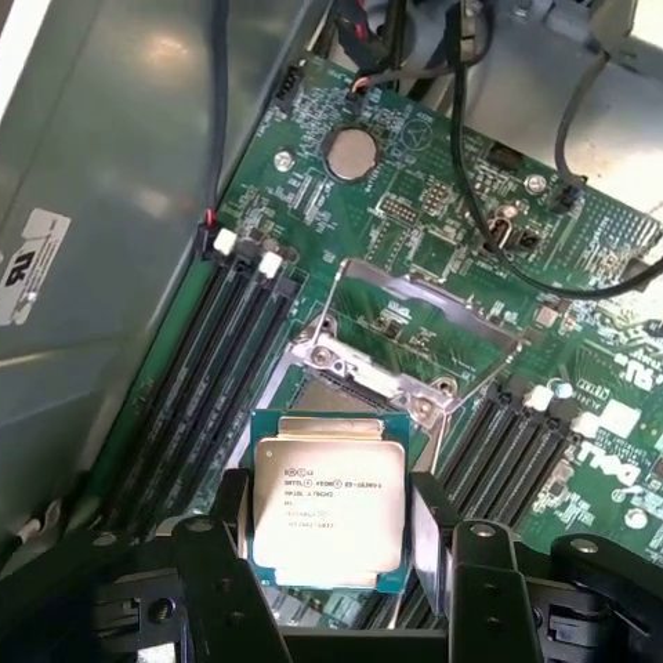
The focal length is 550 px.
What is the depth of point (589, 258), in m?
0.22
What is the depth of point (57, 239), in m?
0.14
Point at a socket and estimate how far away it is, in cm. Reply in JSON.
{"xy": [379, 372], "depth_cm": 22.0}
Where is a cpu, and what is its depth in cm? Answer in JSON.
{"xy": [332, 493], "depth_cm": 14.0}
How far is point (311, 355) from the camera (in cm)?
22.7
